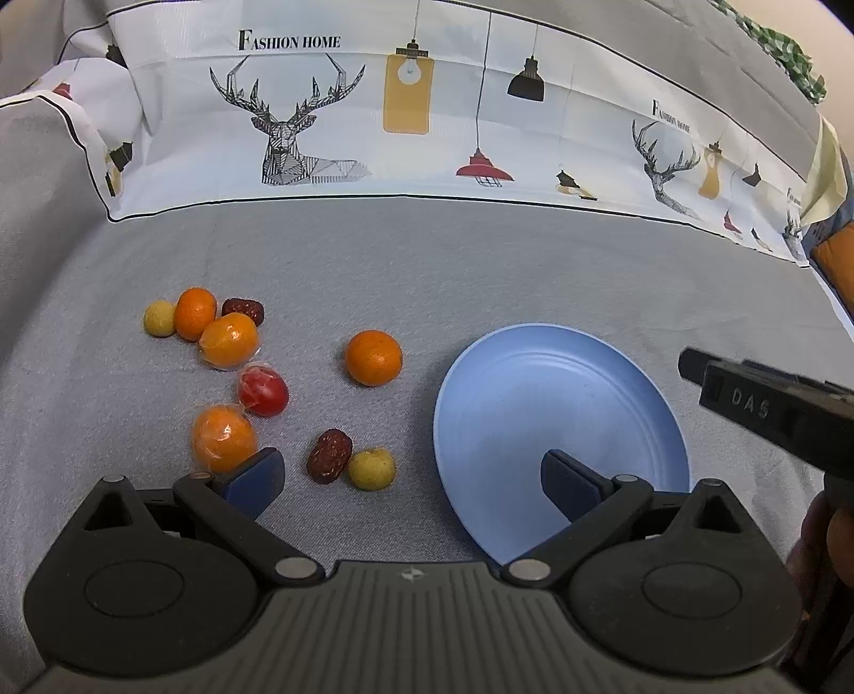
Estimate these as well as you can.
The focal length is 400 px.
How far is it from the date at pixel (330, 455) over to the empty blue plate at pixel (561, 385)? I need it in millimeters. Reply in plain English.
The distance from the date at pixel (330, 455) to the empty blue plate at pixel (561, 385) is 181 millimeters.
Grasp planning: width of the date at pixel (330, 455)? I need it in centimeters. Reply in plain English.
The true width of the date at pixel (330, 455) is 2.3 centimeters.
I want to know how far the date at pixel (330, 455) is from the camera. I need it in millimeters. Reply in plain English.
From where the picture was taken, the date at pixel (330, 455) is about 221 millimeters away.
